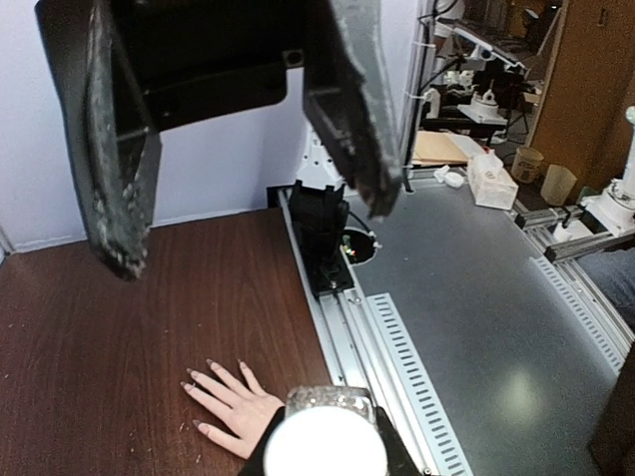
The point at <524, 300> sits 51.0 cm from the camera.
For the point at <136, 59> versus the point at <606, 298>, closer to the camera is the point at <136, 59>.
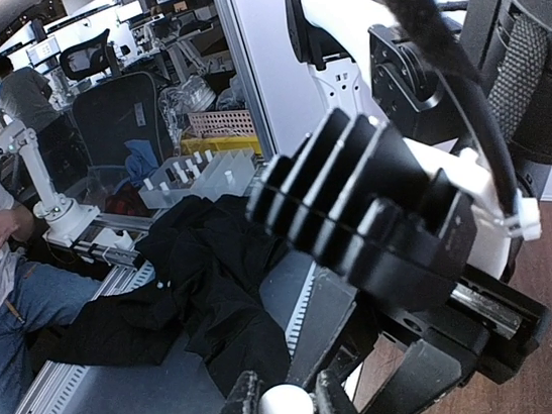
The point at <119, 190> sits 126.4 cm from the camera.
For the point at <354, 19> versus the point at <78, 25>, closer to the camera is the point at <354, 19>.
